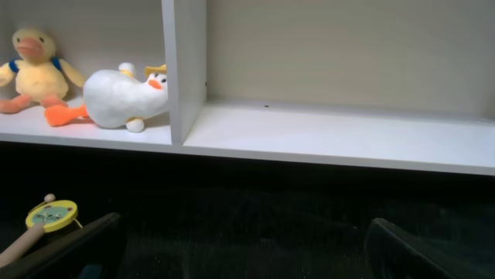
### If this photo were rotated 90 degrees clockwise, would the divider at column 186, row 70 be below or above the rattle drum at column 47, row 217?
Below

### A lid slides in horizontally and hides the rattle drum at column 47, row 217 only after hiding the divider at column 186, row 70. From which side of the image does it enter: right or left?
Right

